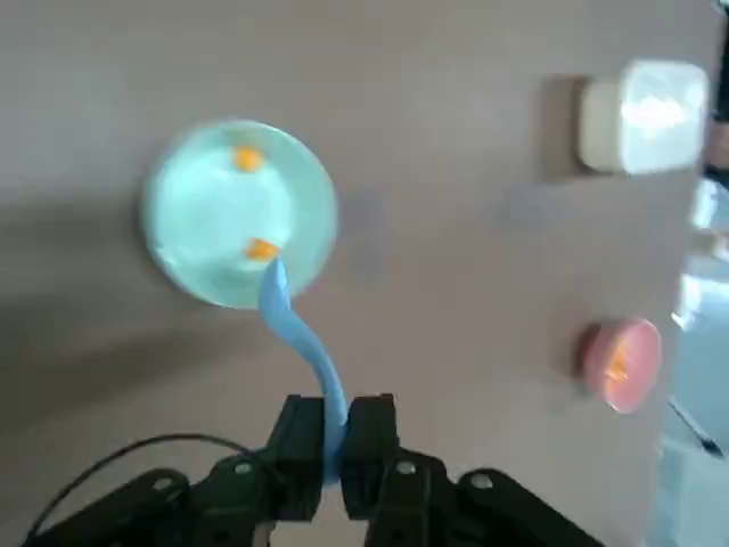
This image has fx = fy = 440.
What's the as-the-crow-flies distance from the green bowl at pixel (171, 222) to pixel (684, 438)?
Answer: Approximately 349.0 centimeters
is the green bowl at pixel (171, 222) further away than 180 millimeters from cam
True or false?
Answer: True
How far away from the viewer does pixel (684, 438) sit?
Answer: Approximately 280.9 centimeters
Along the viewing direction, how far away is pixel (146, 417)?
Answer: Approximately 31.2 centimeters
